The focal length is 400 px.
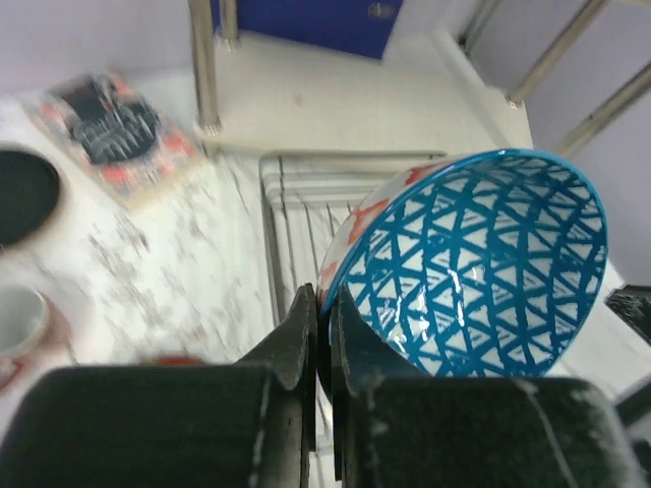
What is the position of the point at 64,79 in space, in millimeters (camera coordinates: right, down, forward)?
(-376, -234, 557)

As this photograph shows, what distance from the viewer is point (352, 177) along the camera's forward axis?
60.4 centimetres

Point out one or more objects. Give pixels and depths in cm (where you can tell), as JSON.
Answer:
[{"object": "black wire dish rack", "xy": [296, 193]}, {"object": "blue-and-white patterned bowl", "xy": [478, 264], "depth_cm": 18.5}, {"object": "patterned booklet", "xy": [112, 127], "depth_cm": 52.7}]

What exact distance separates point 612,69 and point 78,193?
0.777 meters

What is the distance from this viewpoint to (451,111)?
61.5cm

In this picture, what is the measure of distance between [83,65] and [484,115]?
23.47 inches

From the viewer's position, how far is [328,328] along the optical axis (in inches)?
3.94

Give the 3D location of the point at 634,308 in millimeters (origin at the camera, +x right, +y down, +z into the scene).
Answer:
(190, 39, 247)

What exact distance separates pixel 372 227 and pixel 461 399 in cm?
8.5

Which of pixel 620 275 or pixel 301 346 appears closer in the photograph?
pixel 301 346

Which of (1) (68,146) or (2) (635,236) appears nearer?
(1) (68,146)

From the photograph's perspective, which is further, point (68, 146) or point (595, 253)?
point (68, 146)

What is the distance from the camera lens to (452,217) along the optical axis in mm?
174

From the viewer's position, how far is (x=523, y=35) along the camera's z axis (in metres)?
0.709

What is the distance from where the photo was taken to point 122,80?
0.565 m

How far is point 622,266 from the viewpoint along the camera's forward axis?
2.180ft

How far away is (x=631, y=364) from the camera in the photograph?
0.575 m

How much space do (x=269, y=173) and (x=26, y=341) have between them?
34.6 cm
